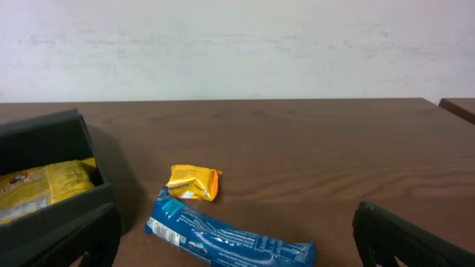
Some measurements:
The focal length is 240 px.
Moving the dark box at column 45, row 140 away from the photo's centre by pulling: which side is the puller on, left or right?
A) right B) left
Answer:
B
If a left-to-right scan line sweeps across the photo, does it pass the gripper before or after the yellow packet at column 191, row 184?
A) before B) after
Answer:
B
